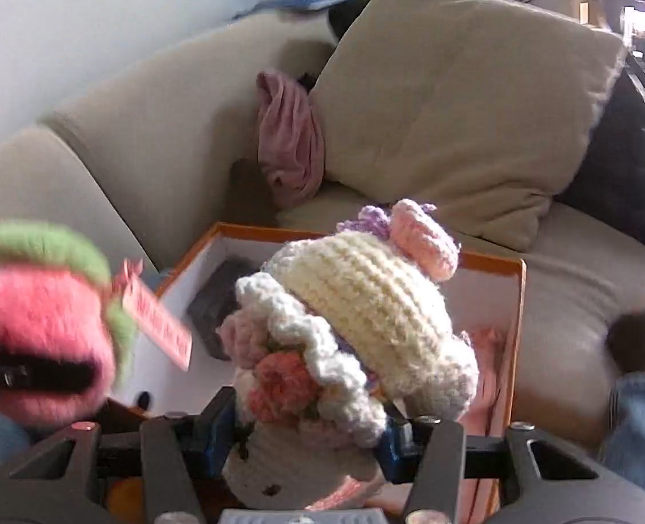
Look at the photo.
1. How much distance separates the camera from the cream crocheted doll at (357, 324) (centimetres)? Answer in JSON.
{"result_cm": 10.7}
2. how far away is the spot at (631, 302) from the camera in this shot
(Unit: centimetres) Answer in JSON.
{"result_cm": 40.3}
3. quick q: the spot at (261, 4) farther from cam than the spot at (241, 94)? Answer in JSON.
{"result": true}
